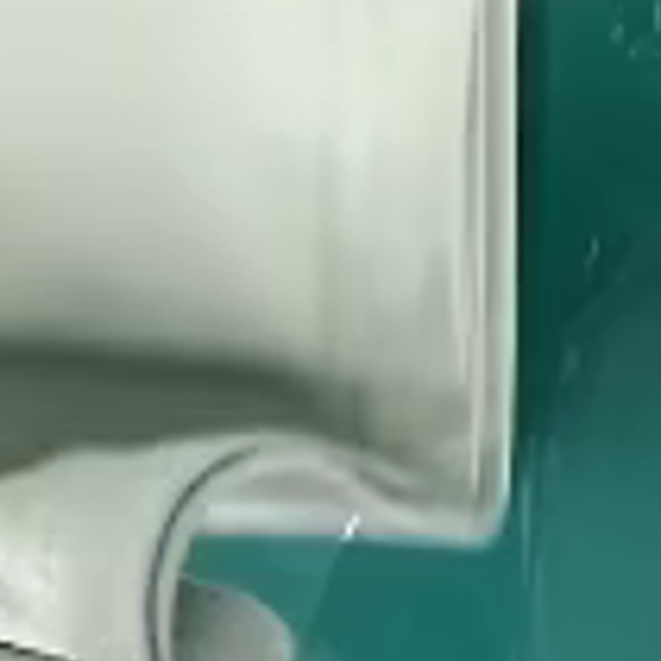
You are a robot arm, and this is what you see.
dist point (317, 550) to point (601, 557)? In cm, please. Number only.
5.0
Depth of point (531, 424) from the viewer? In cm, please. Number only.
25.3
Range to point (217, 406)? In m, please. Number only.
0.247
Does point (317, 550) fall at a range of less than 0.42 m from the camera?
yes
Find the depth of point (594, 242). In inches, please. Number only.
9.5
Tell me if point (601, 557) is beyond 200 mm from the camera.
yes
